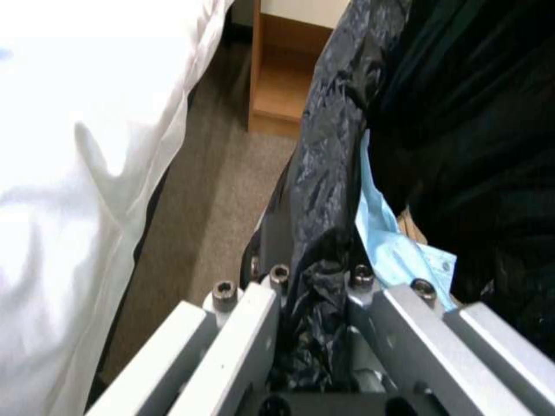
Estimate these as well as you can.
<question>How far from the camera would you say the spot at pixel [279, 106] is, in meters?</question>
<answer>0.818 m, roughly.</answer>
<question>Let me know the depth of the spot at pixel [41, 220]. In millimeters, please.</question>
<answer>The depth is 121 mm.</answer>
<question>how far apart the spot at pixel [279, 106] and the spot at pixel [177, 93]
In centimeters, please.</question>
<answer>They're about 60.4 cm apart.</answer>
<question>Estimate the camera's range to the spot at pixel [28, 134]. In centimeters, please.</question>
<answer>I'd estimate 11.6 cm.</answer>
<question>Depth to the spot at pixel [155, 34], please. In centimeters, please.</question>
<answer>That's 20.7 cm.</answer>
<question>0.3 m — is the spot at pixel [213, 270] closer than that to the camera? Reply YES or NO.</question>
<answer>NO</answer>
